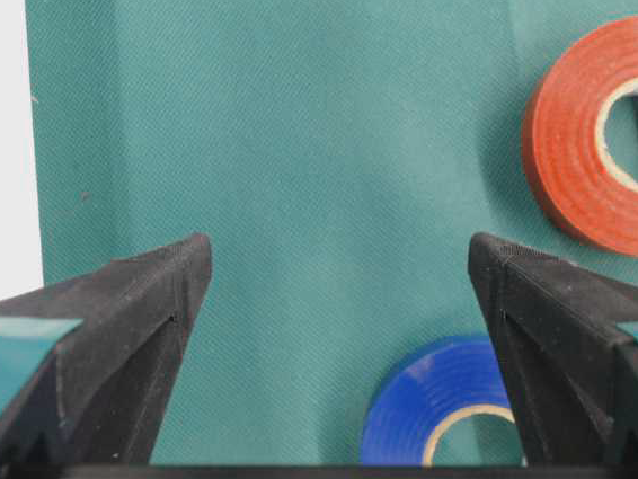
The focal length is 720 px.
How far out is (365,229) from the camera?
0.234 metres

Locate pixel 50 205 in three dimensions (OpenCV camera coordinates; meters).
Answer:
(-0.089, -0.011, 0.238)

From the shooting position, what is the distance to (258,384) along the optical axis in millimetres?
234

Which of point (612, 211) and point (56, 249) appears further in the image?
point (56, 249)

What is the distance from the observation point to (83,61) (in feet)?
0.781

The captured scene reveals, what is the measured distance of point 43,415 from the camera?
0.312ft

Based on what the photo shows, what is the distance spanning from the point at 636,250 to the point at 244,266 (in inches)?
4.77

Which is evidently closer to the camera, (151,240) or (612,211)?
(612,211)

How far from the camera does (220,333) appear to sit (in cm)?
23.5

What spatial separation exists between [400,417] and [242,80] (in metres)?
0.119

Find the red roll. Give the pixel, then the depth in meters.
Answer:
(576, 149), 0.215 meters

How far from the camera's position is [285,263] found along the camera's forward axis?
0.235m

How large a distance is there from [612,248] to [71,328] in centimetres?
16.6

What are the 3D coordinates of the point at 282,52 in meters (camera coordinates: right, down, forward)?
(-0.012, -0.062, 0.236)

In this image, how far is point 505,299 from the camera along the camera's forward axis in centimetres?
13.7

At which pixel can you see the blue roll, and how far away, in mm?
(417,408), 215 mm

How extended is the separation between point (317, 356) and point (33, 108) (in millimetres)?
126

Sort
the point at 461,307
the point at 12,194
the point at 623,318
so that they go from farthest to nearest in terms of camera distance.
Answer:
1. the point at 461,307
2. the point at 12,194
3. the point at 623,318

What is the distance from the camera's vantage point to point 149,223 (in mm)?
237
